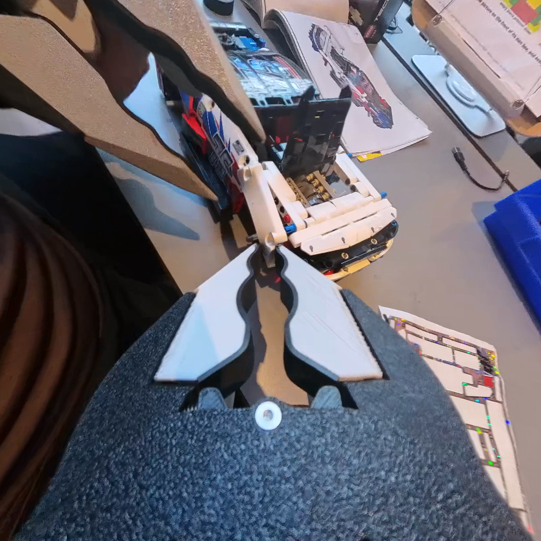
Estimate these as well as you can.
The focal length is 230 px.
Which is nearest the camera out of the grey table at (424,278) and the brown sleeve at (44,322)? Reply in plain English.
In the depth comparison of the grey table at (424,278) and the brown sleeve at (44,322), the closer one is the brown sleeve.

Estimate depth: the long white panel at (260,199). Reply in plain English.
Relative to the camera, the long white panel at (260,199) sits at a depth of 0.14 meters.

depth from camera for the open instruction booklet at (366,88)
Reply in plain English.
The z-distance from the camera to the open instruction booklet at (366,88) is 0.37 meters.

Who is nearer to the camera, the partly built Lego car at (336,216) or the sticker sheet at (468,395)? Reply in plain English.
Out of the partly built Lego car at (336,216) and the sticker sheet at (468,395), closest to the camera is the partly built Lego car.

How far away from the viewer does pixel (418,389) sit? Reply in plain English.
The z-distance from the camera to pixel (418,389) is 0.06 meters.

